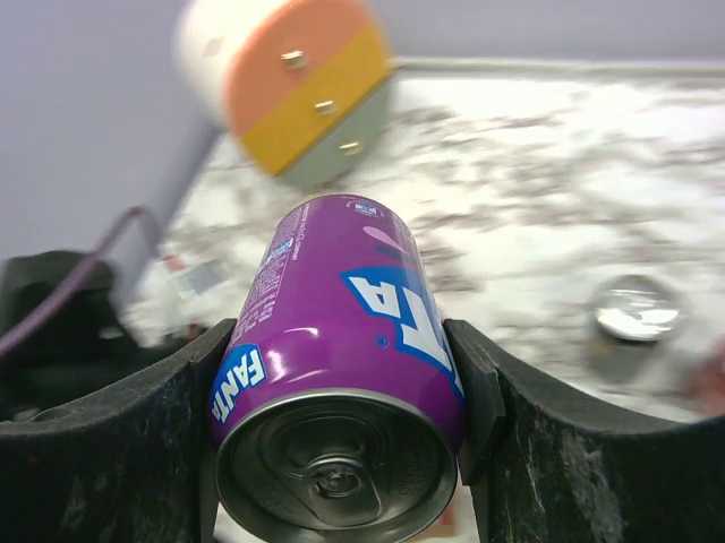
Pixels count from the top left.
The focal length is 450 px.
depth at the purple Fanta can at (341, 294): 0.11 meters
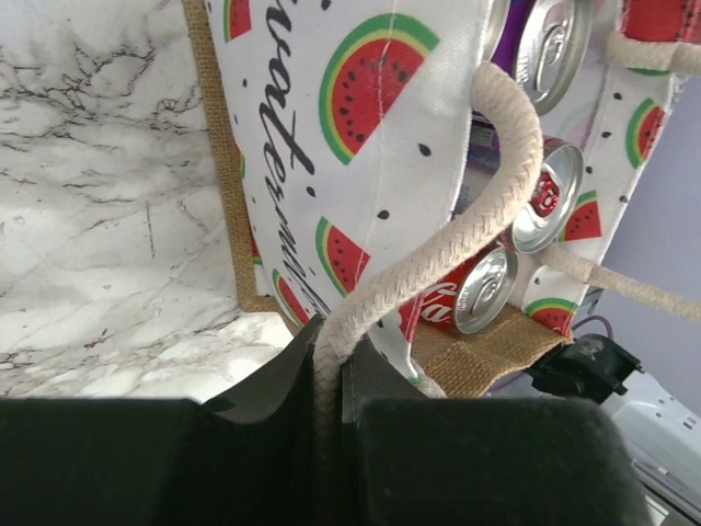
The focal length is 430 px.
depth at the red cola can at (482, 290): 0.23 meters
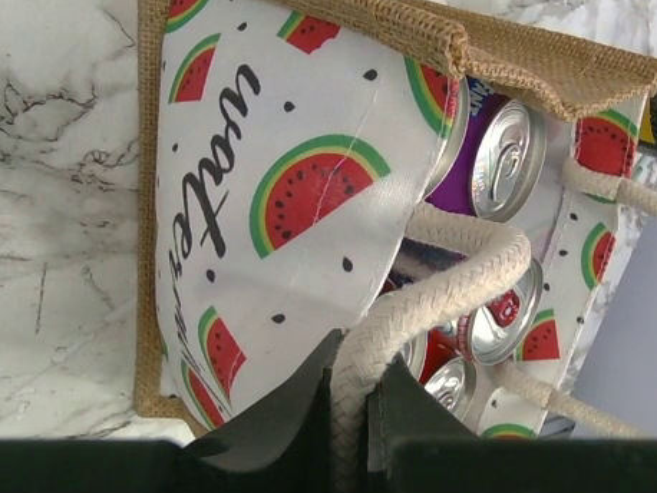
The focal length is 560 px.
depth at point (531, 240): 0.27 meters
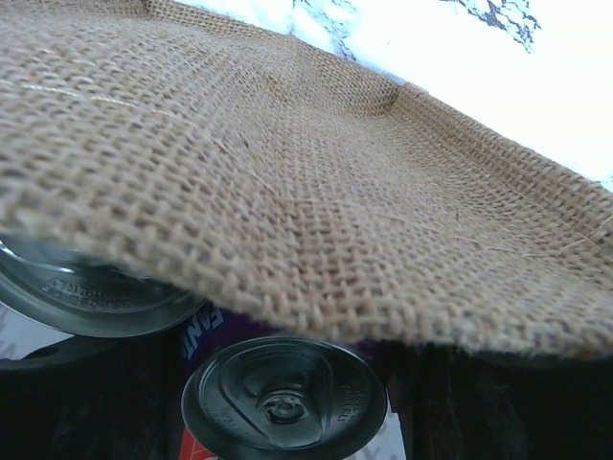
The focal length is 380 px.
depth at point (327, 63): 0.16 meters
